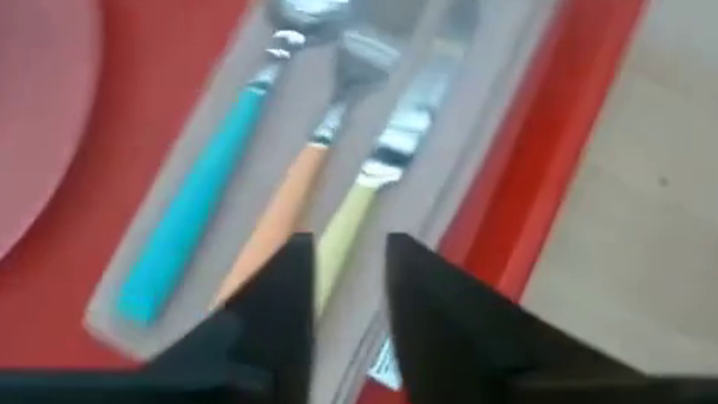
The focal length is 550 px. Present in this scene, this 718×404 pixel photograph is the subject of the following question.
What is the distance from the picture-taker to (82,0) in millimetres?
224

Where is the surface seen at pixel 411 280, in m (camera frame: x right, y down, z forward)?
(0.008, 0.012, 0.090)

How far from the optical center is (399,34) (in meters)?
0.240

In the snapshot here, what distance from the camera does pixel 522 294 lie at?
228 millimetres

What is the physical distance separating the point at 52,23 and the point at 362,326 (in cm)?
19.1

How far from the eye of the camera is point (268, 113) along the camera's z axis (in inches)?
9.44

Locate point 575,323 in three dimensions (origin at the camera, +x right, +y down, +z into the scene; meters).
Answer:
(0.088, 0.050, 0.242)

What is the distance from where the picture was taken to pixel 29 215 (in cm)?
22.0

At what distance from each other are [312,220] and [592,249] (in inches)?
4.64

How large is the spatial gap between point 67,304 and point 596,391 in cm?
24.2

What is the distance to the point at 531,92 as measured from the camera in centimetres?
23.7

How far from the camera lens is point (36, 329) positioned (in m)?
0.235

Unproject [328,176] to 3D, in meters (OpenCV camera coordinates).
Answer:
(-0.014, -0.011, 0.238)

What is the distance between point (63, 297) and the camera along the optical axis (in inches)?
9.29

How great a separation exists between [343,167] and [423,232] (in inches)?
1.71

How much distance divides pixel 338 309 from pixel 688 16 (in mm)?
195

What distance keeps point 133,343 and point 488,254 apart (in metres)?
0.155

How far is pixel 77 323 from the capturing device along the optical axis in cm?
23.5
